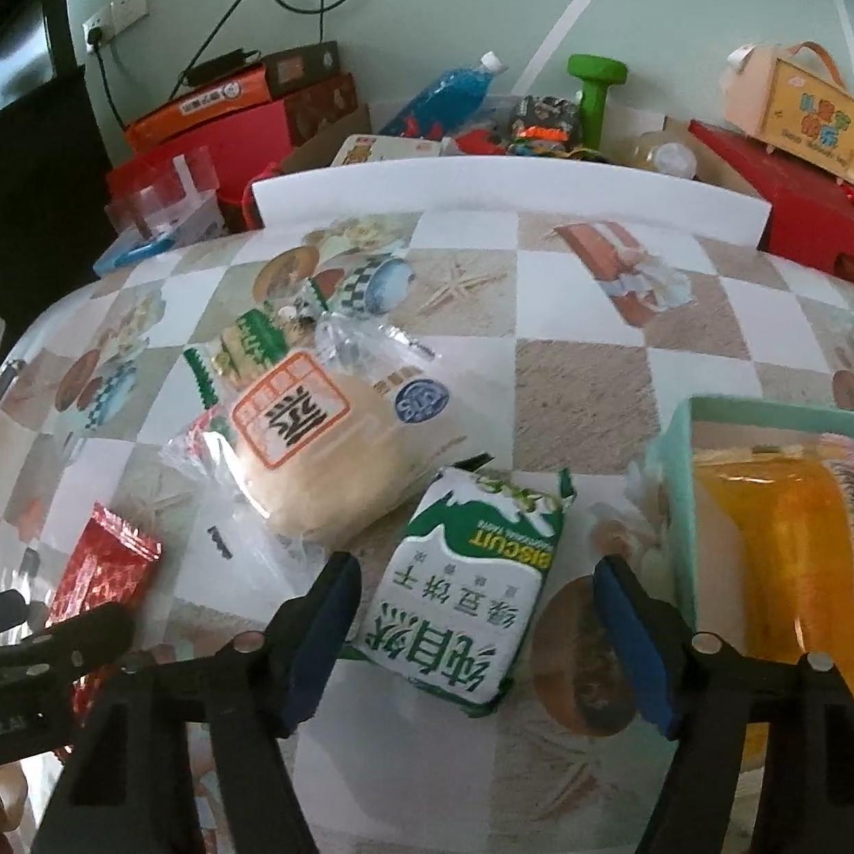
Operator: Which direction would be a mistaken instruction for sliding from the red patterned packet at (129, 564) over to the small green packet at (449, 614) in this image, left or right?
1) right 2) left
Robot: 2
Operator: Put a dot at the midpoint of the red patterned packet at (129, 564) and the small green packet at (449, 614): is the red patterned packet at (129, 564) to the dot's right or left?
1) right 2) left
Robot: 2
